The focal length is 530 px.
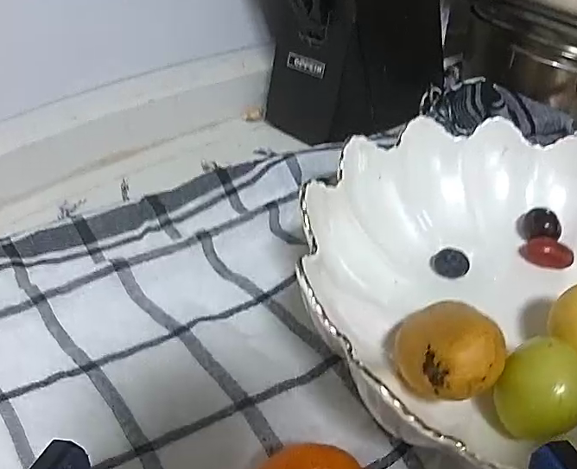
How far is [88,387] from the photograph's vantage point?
253 millimetres

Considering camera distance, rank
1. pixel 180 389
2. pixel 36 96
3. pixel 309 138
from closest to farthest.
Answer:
pixel 180 389 < pixel 36 96 < pixel 309 138

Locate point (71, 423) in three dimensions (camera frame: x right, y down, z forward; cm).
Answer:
(-10.8, 9.0, 23.5)

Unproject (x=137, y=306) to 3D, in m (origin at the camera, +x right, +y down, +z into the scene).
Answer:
(-0.088, 0.040, 0.299)

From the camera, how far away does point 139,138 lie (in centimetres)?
44.1

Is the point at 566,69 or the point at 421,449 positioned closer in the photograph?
the point at 421,449

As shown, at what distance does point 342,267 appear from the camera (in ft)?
0.893

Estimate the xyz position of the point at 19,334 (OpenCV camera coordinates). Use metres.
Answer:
(-0.156, 0.054, 0.276)

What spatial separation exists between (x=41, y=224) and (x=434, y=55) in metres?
0.372

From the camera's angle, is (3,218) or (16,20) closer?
(16,20)

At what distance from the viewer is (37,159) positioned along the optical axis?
0.386m

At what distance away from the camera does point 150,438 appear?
23.2 cm

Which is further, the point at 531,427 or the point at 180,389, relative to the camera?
the point at 180,389

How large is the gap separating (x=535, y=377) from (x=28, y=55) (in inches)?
15.48

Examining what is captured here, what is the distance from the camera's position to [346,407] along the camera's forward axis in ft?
0.818

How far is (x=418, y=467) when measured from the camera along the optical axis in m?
0.222

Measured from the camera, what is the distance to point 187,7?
0.423 metres

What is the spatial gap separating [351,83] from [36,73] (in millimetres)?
250

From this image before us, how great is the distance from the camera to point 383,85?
1.460 ft

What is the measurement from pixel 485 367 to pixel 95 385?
0.191 m

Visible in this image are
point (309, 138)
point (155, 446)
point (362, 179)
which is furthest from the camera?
point (309, 138)

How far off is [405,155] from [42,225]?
252 millimetres

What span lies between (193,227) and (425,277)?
155 mm
